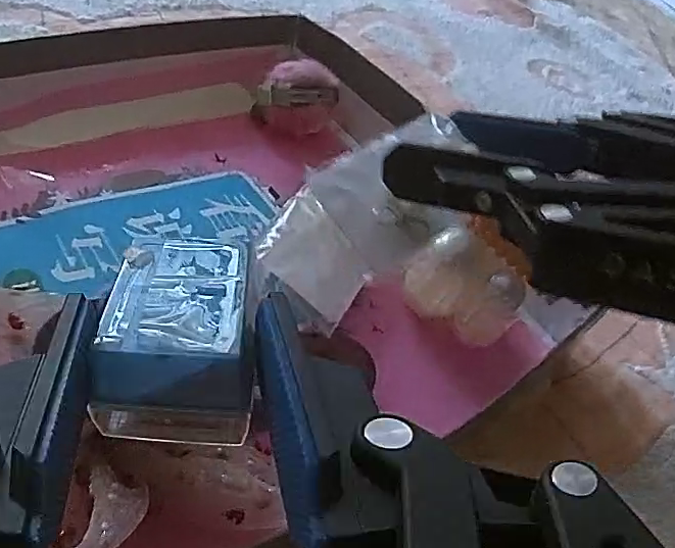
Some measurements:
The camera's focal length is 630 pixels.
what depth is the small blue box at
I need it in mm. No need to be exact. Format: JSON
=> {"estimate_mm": 113}
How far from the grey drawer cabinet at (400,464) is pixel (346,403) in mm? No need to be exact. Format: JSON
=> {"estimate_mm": null}
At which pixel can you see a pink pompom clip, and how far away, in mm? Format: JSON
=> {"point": [298, 99], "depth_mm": 288}
